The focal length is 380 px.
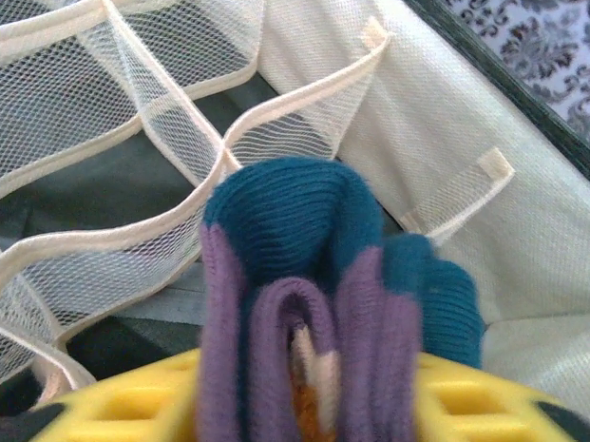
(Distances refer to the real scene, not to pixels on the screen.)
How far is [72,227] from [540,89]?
0.233m

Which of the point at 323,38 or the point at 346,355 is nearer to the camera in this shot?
the point at 346,355

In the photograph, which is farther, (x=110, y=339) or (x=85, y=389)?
(x=110, y=339)

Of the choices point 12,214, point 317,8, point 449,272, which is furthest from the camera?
point 12,214

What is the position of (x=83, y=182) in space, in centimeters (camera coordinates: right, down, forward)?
(-10.1, -1.8, 17.9)

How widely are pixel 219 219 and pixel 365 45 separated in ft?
0.335

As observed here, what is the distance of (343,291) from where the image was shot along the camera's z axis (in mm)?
75

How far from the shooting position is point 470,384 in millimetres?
70

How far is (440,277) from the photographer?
0.303 feet

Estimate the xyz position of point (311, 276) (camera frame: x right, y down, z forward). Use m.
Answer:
(0.004, 0.013, 0.091)

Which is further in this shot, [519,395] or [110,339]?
[110,339]

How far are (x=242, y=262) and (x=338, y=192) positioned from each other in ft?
0.085

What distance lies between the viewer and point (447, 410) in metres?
0.069

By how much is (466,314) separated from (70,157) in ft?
0.587

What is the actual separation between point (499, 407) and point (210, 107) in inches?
7.39

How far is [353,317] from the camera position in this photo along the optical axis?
2.78 inches

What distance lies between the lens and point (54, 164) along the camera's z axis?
174mm

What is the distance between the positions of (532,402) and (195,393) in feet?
0.198

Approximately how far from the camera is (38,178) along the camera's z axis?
0.566ft

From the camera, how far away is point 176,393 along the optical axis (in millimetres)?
67

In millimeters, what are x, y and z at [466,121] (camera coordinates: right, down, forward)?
(58, -34, 126)

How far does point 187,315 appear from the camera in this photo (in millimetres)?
166

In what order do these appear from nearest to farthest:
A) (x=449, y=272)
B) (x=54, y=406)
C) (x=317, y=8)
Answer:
(x=54, y=406)
(x=449, y=272)
(x=317, y=8)
